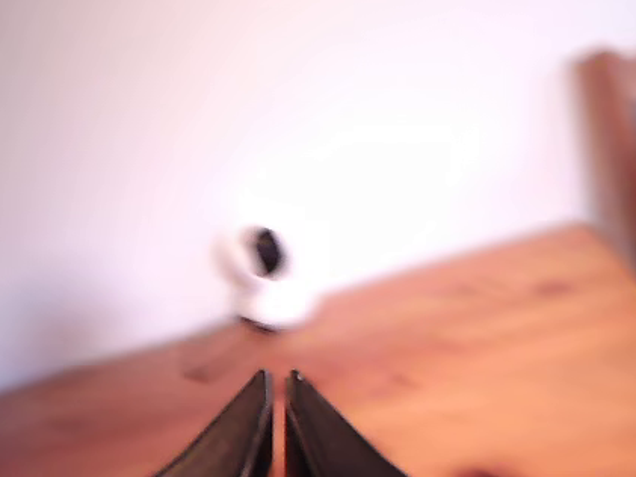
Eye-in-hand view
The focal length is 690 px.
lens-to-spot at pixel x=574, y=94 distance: 75.1cm
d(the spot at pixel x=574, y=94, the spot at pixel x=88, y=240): 58.9cm
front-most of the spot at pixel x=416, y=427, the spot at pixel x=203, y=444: the spot at pixel x=203, y=444
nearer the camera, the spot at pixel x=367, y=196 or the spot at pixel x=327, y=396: the spot at pixel x=327, y=396
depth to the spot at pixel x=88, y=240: 85.2cm
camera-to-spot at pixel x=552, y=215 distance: 79.8cm
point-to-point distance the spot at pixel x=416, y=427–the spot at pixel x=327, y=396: 10.1cm
